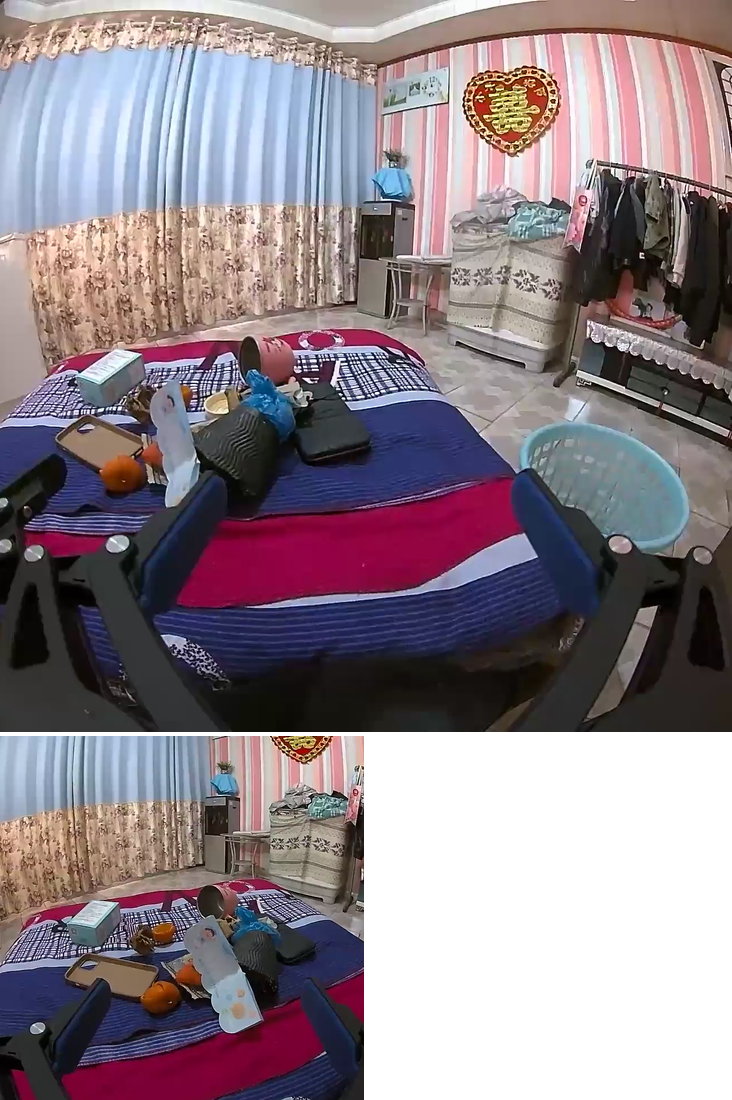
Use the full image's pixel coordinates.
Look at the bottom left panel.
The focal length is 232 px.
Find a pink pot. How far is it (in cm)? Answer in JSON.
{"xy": [217, 902], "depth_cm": 49.1}
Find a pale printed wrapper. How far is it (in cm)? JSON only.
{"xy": [222, 972], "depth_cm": 28.4}
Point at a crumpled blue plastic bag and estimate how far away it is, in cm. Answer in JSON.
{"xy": [251, 921], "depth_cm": 36.0}
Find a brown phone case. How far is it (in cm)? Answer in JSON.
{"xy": [113, 974], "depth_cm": 33.9}
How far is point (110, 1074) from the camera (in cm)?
18.5
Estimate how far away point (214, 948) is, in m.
0.29
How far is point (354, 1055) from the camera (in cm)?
5.3
